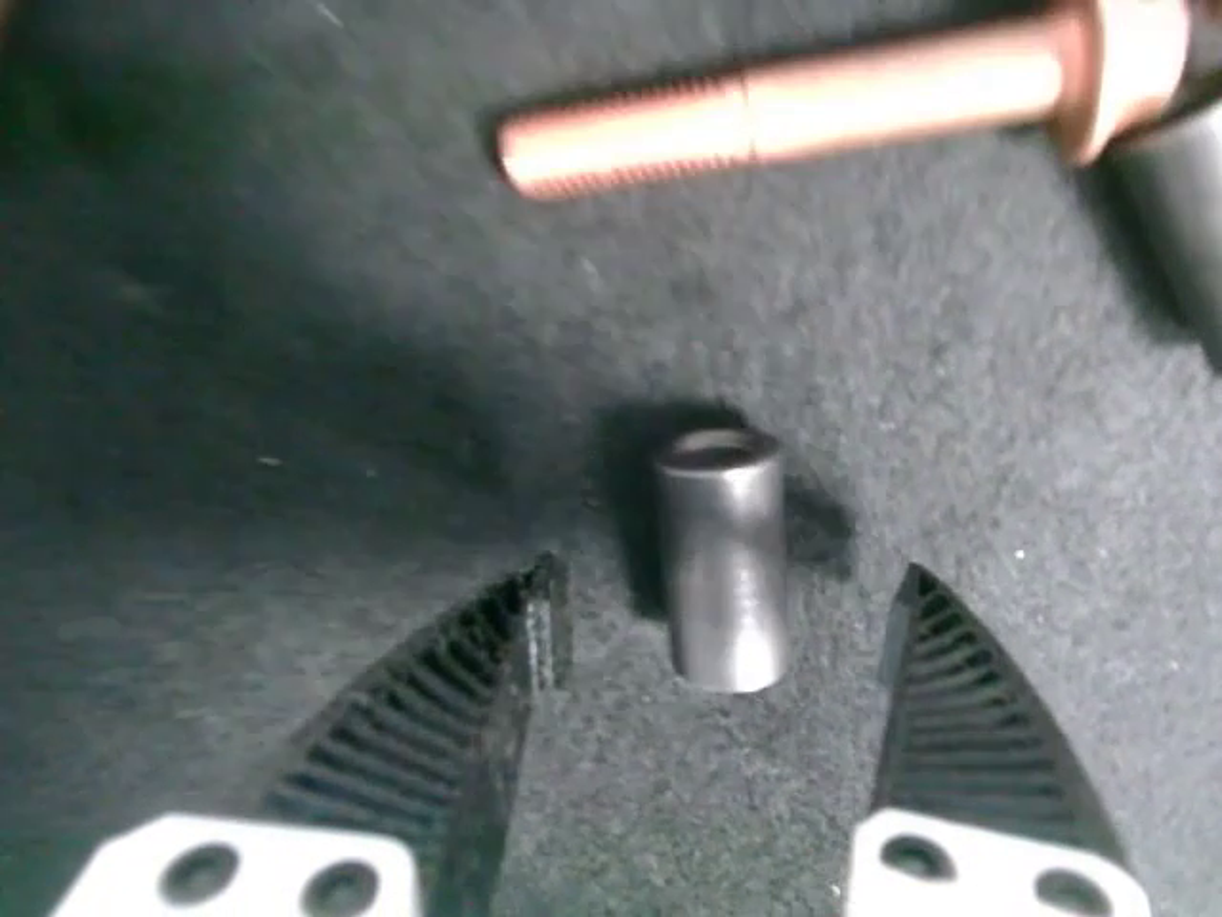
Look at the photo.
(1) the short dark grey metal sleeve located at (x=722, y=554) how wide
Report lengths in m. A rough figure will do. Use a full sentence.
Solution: From the image, the width of the short dark grey metal sleeve located at (x=722, y=554) is estimated at 0.02 metres.
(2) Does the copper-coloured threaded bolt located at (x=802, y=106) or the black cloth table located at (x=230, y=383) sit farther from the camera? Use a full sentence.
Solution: Depth comparison of the copper-coloured threaded bolt located at (x=802, y=106) and the black cloth table located at (x=230, y=383): the farther is the black cloth table.
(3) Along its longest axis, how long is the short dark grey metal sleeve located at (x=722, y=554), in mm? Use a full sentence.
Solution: Taking its longest dimension, the short dark grey metal sleeve located at (x=722, y=554) measures about 40 millimetres.
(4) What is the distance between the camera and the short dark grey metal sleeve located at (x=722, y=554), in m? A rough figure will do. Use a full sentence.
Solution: Looking through the camera, the short dark grey metal sleeve located at (x=722, y=554) is about 0.12 metres away.
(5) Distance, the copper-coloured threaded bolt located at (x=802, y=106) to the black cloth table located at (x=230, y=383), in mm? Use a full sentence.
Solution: As the crow flies, the copper-coloured threaded bolt located at (x=802, y=106) to the black cloth table located at (x=230, y=383) is 94 millimetres.
